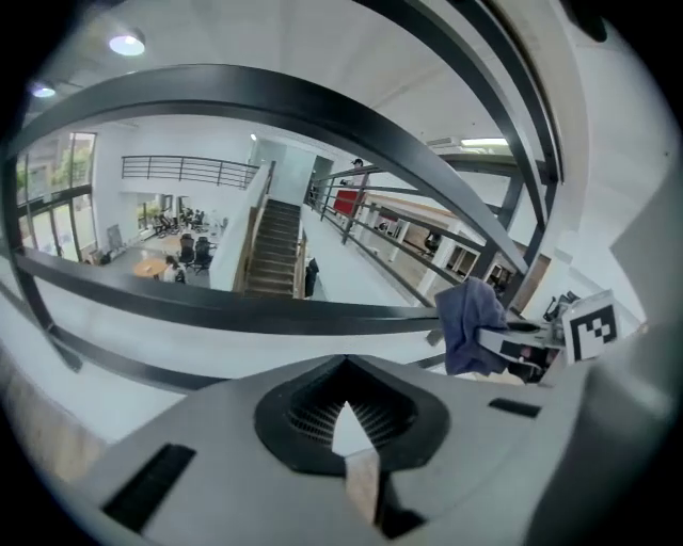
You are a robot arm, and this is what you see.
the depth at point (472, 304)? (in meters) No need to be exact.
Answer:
Approx. 0.19 meters
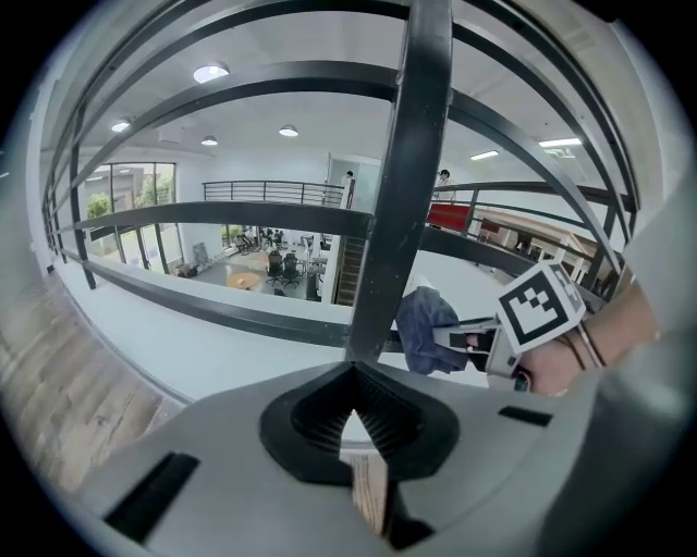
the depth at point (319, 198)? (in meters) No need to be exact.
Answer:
Approx. 5.78 meters
